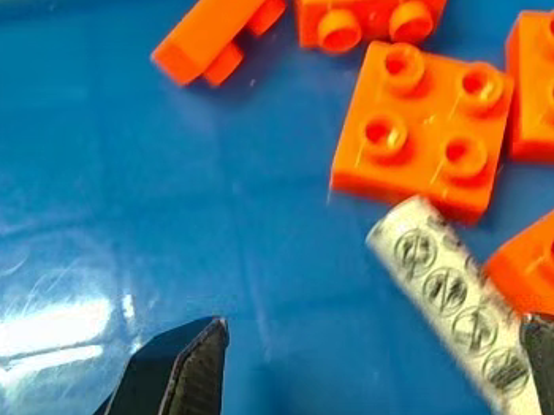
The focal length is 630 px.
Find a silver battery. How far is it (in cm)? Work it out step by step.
Position in the image: (458, 312)
Edge pixels: (442, 341), (500, 298)
Size in the image = sqrt((500 - 442)^2 + (341 - 298)^2) = 72 px
Actual size ≈ 1.3 cm
Depth = focal length * actual size / size in the image = 630 * 1.3 / 72 = 11.4 cm
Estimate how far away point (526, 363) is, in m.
0.112
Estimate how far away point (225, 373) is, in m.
0.121
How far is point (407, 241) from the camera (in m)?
0.119
